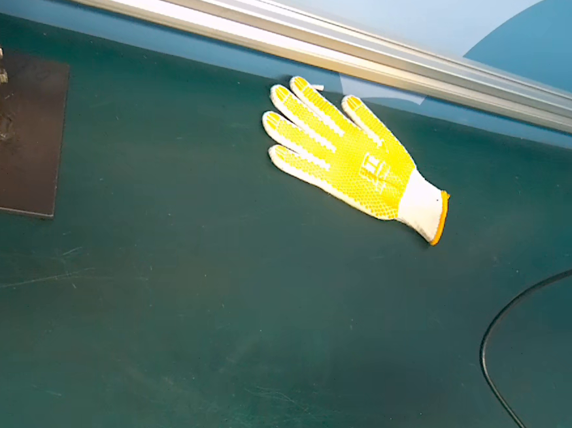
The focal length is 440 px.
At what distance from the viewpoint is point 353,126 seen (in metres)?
0.498

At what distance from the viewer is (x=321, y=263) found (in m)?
0.404

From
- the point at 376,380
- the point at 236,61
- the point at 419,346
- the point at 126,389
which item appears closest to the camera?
the point at 126,389

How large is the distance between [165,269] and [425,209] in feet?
0.943

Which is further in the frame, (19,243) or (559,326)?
(559,326)

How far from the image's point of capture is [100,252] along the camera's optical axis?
12.50 inches

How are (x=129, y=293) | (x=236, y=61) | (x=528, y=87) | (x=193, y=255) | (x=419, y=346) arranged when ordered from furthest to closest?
1. (x=528, y=87)
2. (x=236, y=61)
3. (x=419, y=346)
4. (x=193, y=255)
5. (x=129, y=293)

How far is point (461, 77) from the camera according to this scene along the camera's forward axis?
0.509 metres

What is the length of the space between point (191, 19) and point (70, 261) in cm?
21.4

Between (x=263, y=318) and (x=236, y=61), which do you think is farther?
(x=236, y=61)

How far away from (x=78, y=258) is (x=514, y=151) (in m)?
0.577

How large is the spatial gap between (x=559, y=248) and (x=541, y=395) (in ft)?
0.668

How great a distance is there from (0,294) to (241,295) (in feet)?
0.567

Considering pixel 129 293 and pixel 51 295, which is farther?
pixel 129 293

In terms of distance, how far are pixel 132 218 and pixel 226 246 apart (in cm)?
7.9

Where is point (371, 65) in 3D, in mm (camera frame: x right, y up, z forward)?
(82, 133, 470)

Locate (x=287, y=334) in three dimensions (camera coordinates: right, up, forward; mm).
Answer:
(0, -95, 355)

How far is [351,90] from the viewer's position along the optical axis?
53.8 centimetres

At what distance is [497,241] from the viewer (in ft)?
1.760

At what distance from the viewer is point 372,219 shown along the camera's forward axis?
460 mm

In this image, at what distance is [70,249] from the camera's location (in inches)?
12.16

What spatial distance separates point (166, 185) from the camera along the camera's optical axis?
0.370 metres

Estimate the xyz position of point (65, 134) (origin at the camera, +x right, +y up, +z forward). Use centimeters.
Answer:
(-17.8, 5.7, 35.0)
